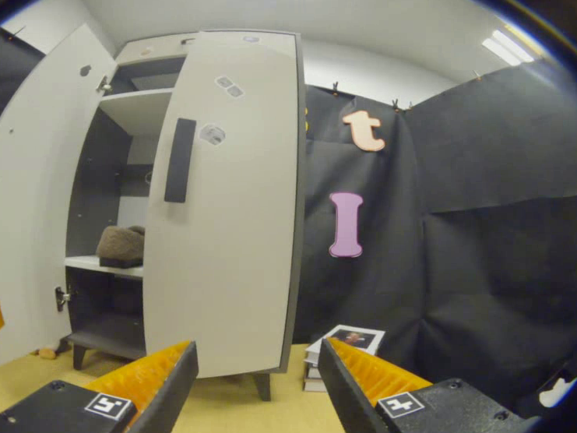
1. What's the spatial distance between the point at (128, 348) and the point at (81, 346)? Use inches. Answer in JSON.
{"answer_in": 5.7}
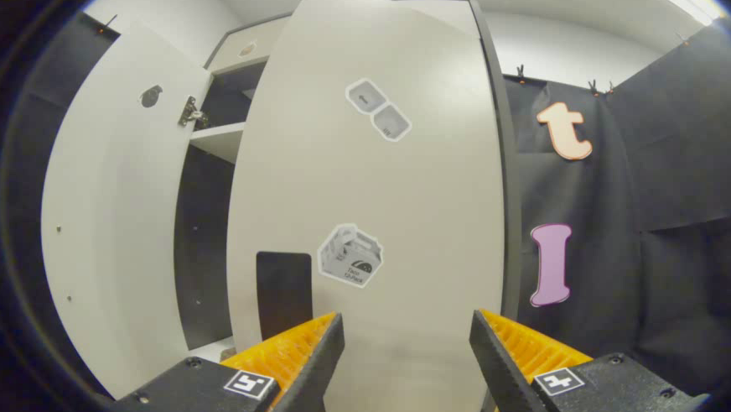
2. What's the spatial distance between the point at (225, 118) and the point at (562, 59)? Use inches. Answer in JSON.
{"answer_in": 57.2}
